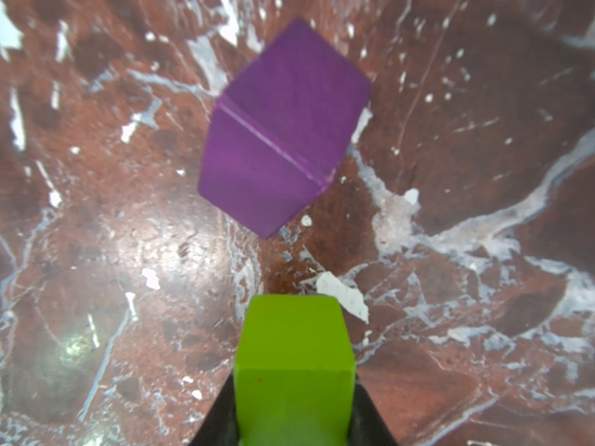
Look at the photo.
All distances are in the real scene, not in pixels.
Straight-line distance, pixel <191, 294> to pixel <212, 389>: 1.8 in.
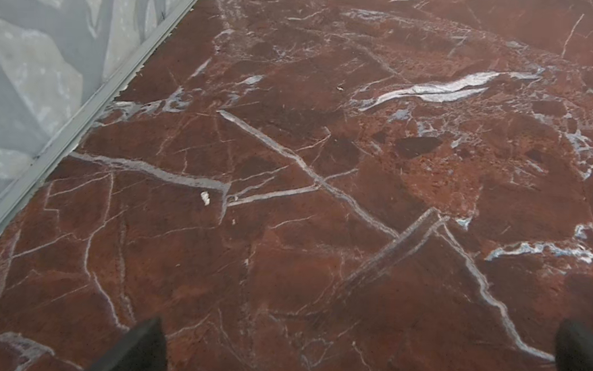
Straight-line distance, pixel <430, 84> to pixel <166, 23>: 8.8 in.
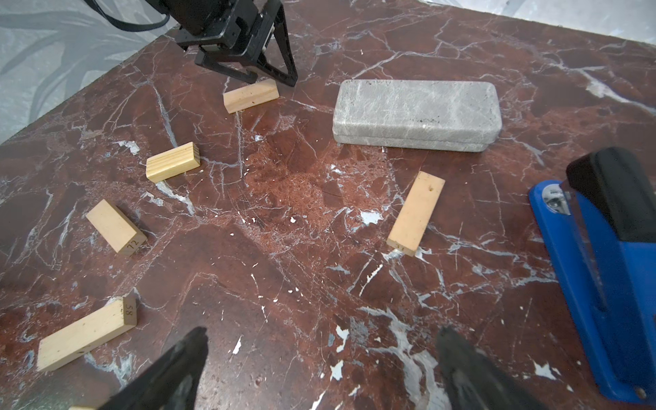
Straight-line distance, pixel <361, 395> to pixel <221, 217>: 7.8 in.
